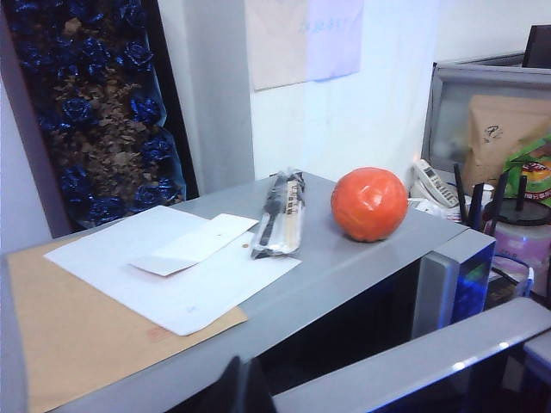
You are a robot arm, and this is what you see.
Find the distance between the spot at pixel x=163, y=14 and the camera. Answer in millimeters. Around 711mm.
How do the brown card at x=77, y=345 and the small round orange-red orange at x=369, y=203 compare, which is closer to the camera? The brown card.
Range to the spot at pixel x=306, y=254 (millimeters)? Around 383mm.
